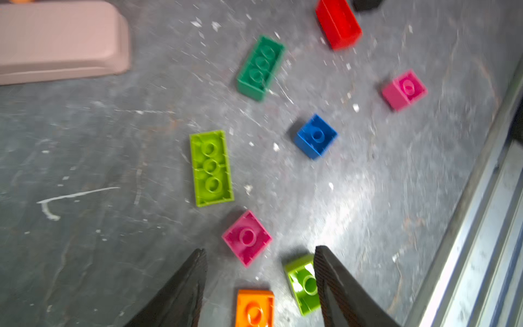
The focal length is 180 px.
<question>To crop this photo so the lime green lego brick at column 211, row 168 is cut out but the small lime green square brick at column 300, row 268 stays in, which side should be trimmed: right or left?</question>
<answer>left</answer>
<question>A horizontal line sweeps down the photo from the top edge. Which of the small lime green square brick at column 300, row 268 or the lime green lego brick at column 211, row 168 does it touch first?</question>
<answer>the lime green lego brick</answer>
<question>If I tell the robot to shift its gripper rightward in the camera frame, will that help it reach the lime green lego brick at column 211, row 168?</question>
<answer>no</answer>
